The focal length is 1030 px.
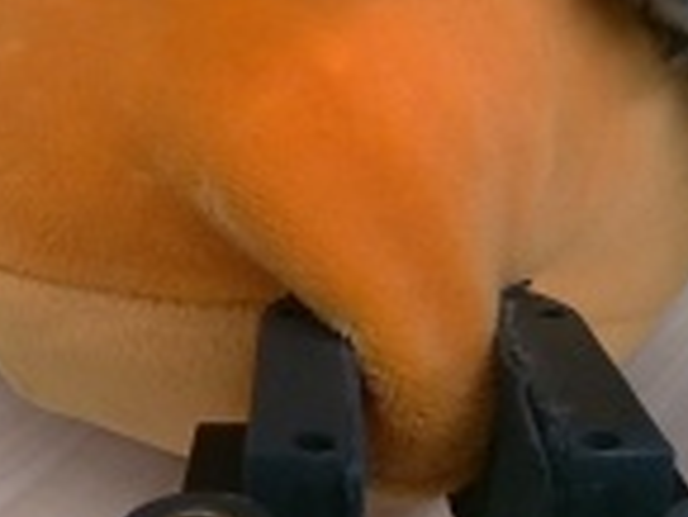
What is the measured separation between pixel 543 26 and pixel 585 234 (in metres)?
0.030

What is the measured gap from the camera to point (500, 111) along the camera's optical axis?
8.8 centimetres

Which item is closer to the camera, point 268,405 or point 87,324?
point 268,405

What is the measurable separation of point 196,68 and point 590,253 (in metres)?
0.048

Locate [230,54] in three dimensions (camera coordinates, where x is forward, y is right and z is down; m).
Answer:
(0.100, -0.011, -0.019)

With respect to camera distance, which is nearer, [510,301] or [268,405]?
[268,405]

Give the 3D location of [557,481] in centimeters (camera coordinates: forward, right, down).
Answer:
(7.5, 1.6, 1.6)

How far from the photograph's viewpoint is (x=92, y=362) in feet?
0.346

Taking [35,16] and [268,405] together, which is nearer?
[268,405]

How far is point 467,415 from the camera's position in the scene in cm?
9.4

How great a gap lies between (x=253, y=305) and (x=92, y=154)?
0.079 feet

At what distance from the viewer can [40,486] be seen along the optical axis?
6.38 inches

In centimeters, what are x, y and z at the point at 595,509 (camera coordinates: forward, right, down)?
(7.5, 1.8, 1.8)

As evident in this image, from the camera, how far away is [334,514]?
0.243 ft

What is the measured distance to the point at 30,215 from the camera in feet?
0.374

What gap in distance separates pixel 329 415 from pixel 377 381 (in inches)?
0.51

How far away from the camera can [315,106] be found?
0.292 ft

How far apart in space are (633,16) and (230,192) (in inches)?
1.58

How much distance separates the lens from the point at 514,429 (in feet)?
0.284

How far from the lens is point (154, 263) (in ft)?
0.314

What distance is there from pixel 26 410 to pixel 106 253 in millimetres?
87
